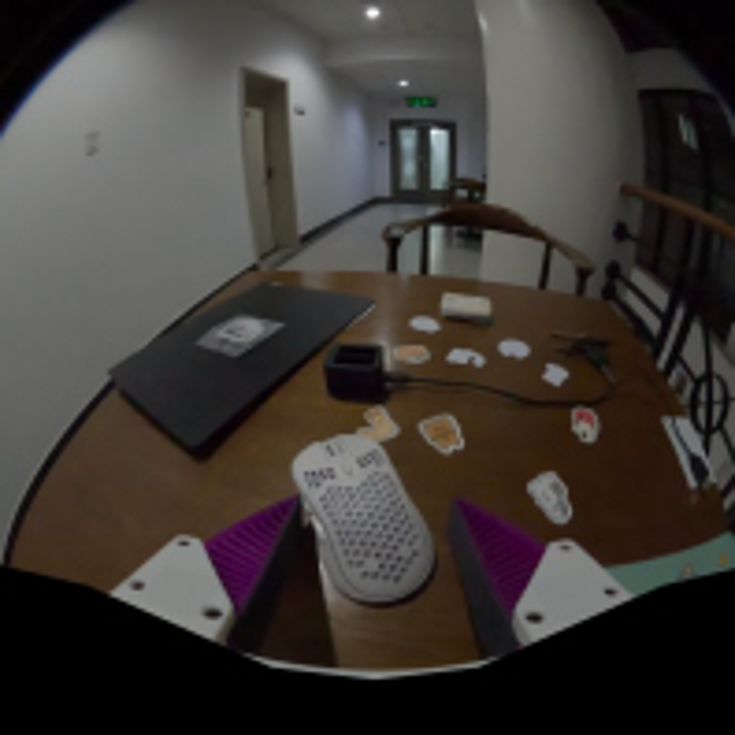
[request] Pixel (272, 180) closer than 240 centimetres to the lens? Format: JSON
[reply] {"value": false}
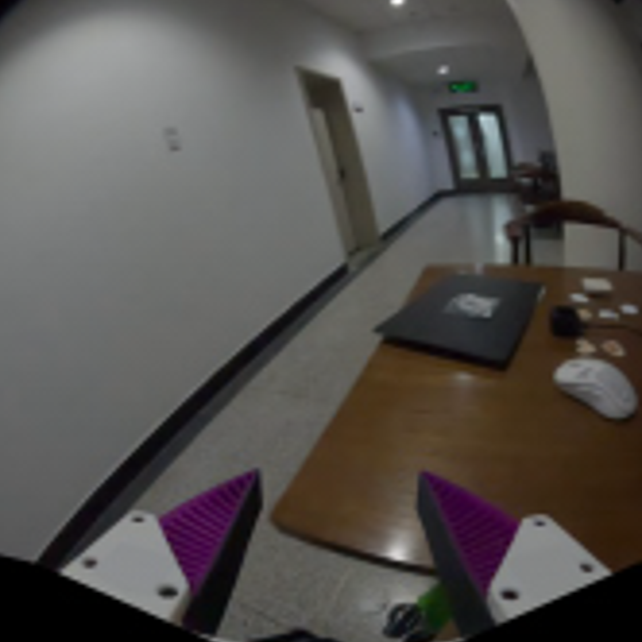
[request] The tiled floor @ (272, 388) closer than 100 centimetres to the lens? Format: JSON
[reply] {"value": false}
